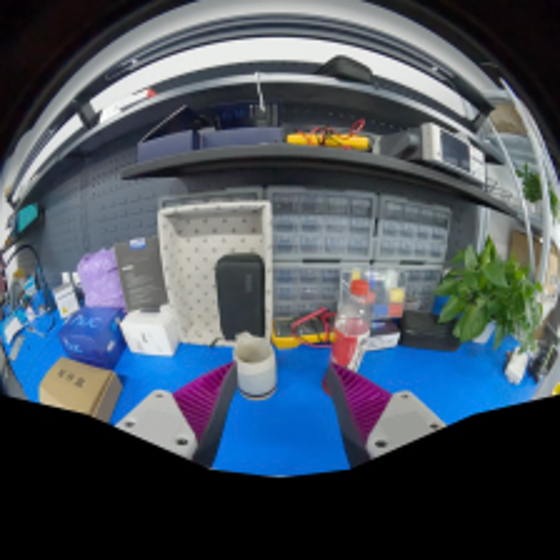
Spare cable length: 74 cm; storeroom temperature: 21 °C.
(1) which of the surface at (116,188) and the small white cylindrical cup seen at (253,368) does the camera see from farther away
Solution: surface at (116,188)
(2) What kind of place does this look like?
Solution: It looks like a workbench with shelves and clear storage drawers behind it.
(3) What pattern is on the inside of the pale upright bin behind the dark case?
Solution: It has a pattern of small dark dots on a pale background.
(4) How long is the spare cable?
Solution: 74 cm
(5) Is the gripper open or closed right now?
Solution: It is open.
